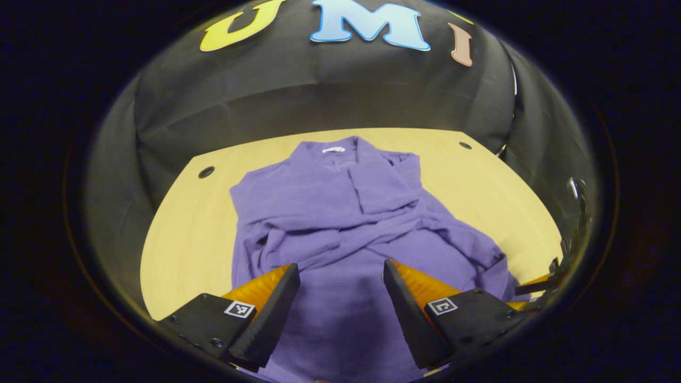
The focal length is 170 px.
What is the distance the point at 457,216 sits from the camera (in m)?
0.250

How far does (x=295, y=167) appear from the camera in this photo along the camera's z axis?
336mm

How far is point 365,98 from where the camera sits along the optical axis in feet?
1.428

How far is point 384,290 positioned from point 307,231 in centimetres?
12.8

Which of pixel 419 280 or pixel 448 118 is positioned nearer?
pixel 419 280

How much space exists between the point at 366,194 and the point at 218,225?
260 millimetres

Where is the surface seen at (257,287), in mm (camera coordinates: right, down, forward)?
(-57, 72, 92)

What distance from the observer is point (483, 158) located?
16.61 inches

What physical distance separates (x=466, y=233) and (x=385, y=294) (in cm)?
14.2

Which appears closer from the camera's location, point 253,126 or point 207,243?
point 207,243

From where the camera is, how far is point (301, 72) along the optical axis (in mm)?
356

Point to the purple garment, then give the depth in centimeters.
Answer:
(340, 213), 22.6 centimeters

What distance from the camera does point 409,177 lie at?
0.934 ft

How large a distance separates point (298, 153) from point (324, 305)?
0.340 meters

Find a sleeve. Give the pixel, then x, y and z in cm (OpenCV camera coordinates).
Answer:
(372, 234), at (4.1, 5.5, 20.9)

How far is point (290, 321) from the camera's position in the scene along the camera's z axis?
0.136 metres

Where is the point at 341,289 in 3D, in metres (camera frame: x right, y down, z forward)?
(0.002, 0.120, 0.168)

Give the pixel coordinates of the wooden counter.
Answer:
(181, 234)

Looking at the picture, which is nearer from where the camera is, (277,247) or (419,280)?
(419,280)

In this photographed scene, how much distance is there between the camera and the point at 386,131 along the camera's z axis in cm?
51.4
